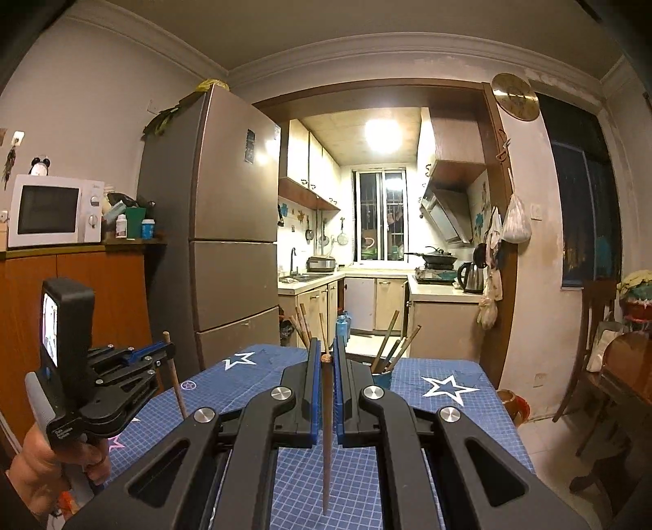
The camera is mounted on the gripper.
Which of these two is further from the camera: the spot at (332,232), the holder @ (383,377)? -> spot at (332,232)
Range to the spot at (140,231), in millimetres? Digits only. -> 811
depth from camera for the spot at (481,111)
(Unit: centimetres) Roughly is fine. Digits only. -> 112
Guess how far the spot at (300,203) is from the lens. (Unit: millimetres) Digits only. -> 3058
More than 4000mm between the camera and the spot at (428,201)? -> No.
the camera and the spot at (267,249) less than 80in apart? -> Yes.
